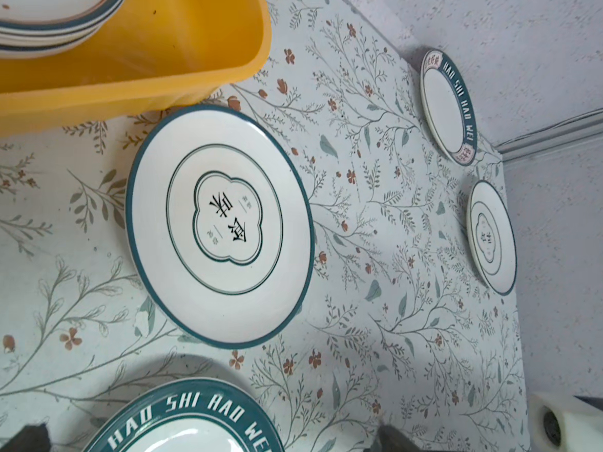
The point at column 160, row 434 and the point at column 310, row 368: which one is nearer to the camera? point at column 160, row 434
Determine whether the point at column 576, row 316 is positioned at a distance of less than 100 centimetres from the camera. yes
Can you tell how much farther the camera is from the point at column 483, row 153 than from the point at column 223, row 412? Report lengths in cm. Round it. 54
How much farther than the point at column 92, row 185 is the point at column 402, row 197 from the camera? Report lengths in cm. Round it. 31
